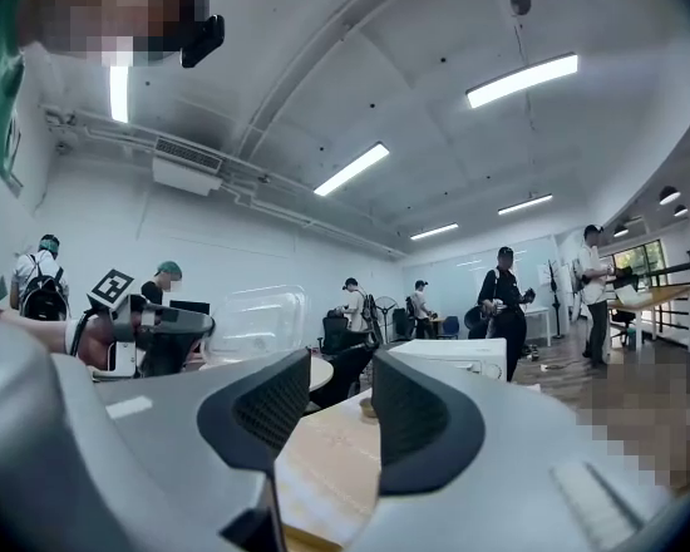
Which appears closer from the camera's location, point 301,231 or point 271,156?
point 271,156

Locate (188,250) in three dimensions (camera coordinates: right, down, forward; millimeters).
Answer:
(-2343, -343, 2338)

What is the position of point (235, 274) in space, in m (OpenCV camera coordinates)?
(-1.773, -0.007, 2.812)

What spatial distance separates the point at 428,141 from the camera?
2.54 metres

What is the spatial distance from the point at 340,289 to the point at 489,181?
14.095ft

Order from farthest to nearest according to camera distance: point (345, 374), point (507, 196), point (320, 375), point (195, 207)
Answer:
point (507, 196) > point (195, 207) > point (345, 374) > point (320, 375)

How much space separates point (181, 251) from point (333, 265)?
292.7cm

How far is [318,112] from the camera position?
199.2cm

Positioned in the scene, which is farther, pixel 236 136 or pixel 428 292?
pixel 428 292

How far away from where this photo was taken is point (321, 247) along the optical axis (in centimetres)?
410.7

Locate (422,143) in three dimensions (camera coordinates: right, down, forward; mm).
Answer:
(1308, -2176, 2601)

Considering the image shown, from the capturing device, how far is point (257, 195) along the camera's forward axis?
3049 mm

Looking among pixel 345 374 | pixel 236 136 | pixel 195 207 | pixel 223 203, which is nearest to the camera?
pixel 345 374

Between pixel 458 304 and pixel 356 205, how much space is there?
3684 mm

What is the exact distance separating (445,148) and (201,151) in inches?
148.50

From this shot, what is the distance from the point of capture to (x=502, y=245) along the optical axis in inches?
152.87

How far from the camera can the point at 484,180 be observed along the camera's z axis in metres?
3.43

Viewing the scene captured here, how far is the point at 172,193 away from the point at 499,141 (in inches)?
219.67

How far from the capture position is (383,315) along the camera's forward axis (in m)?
4.98

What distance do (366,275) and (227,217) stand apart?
137.46 inches

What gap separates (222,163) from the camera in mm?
2231

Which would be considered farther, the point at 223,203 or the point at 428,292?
the point at 428,292

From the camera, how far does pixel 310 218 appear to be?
10.678 ft
